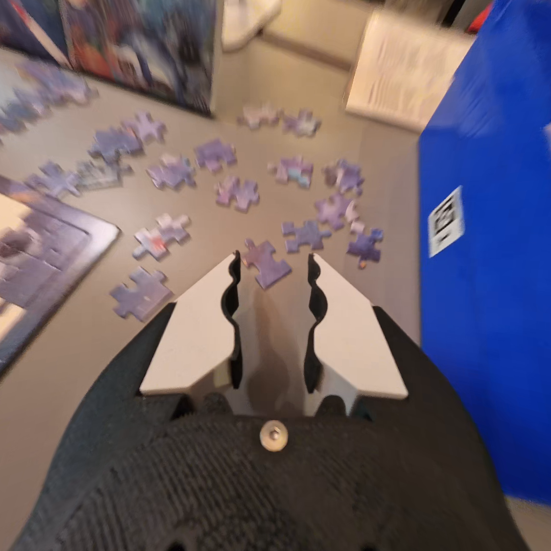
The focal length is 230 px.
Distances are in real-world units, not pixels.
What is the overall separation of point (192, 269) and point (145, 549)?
0.515ft

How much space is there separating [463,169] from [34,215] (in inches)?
12.58

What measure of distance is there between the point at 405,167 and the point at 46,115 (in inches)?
14.08

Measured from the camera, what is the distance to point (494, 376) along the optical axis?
10.2 centimetres

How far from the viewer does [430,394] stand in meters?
0.062

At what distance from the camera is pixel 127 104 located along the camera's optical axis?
23.7 centimetres

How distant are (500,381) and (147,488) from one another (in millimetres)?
133

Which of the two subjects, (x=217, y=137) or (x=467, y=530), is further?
(x=217, y=137)

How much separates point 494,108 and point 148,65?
28.6 centimetres

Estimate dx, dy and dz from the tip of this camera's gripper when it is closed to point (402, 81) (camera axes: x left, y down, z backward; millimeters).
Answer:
(-162, -233, -142)

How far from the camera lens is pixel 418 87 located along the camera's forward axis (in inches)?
11.51

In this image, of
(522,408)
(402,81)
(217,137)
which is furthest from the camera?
(402,81)

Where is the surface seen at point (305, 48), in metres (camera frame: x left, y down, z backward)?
(-0.040, -0.301, -0.307)

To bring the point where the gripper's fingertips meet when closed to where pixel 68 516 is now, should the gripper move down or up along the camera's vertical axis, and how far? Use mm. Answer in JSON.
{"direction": "down", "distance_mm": 57}

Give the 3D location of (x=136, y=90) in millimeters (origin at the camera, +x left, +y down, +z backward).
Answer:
(148, -197, -246)

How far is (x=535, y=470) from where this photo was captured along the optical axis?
80 mm

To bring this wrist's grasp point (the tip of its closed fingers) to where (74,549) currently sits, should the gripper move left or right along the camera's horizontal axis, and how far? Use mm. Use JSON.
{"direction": "left", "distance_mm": 32}

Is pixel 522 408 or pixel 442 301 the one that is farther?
pixel 442 301

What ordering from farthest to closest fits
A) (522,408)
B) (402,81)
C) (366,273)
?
(402,81) → (366,273) → (522,408)

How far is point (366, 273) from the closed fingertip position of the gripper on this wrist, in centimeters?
8.6

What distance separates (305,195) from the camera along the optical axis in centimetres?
21.7

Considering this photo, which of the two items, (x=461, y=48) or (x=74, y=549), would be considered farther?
(x=461, y=48)

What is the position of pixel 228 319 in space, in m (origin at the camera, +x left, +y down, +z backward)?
(0.017, 0.016, -0.085)

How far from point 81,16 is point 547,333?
1.330 ft

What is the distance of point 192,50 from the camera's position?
0.207 meters

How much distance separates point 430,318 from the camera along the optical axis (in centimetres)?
16.1

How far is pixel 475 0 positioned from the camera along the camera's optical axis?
1262 millimetres
